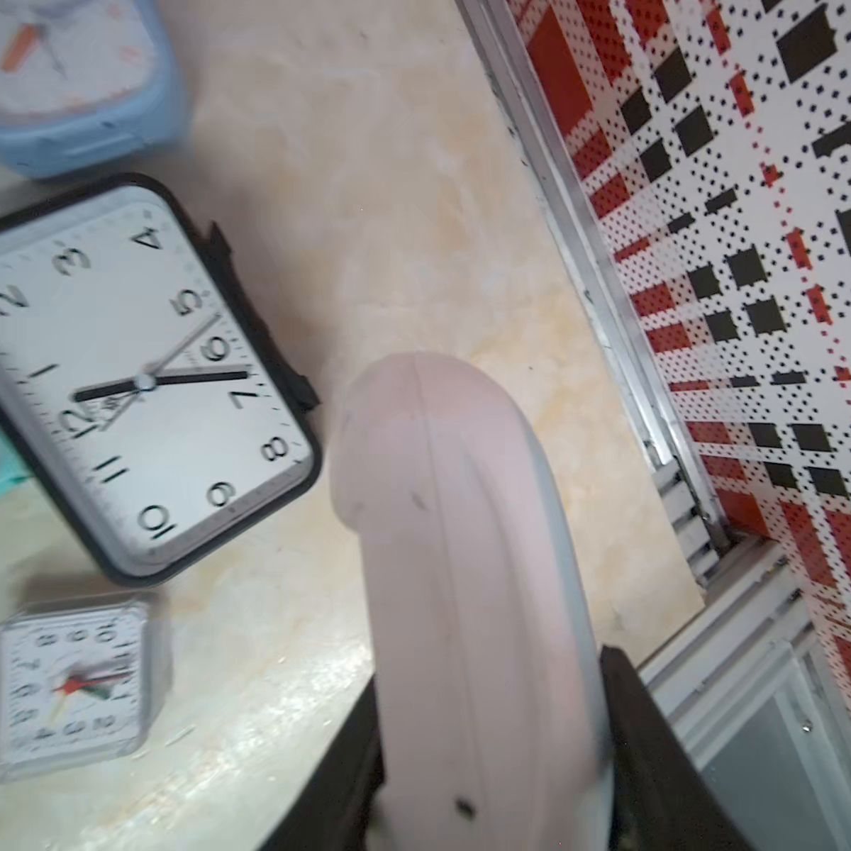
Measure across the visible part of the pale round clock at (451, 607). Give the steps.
True span: about 3.3 cm
Edge pixels: (369, 616), (583, 594)
Span in the image = sqrt((583 - 369)^2 + (616 - 594)^2) = 215 px
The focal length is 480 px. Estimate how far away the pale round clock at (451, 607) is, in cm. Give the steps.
Depth = focal length * true span / span in the image = 480 * 3.3 / 215 = 7.4 cm
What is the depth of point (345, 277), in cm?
26.6
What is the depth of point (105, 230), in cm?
19.9
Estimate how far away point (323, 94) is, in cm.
26.3
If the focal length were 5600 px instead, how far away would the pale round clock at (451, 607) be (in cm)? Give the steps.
Depth = focal length * true span / span in the image = 5600 * 3.3 / 215 = 86.0 cm
